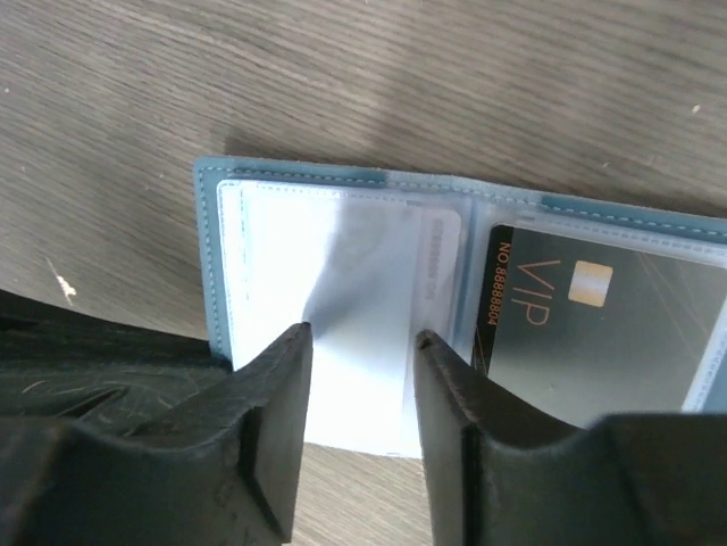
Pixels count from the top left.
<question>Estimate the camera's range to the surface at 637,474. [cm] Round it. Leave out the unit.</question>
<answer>3</answer>
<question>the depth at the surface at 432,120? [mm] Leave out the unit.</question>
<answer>131</answer>
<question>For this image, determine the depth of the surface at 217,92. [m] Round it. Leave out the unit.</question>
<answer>0.15</answer>
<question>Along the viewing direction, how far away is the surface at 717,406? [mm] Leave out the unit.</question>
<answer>130</answer>
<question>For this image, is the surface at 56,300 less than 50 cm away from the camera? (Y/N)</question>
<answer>Y</answer>
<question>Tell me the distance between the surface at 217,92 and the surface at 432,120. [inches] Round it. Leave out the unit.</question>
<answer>3</answer>
